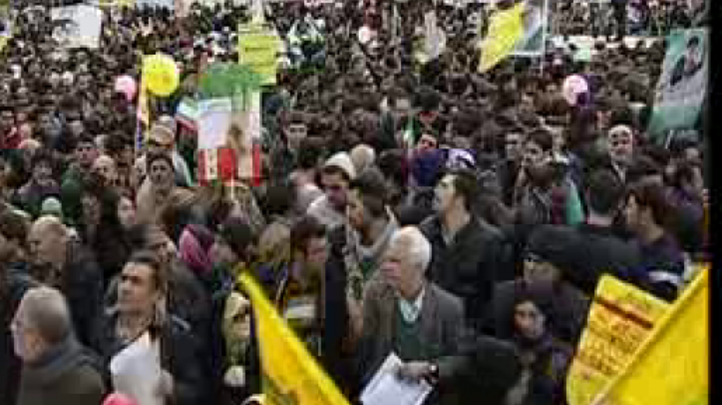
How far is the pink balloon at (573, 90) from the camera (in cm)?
953.1
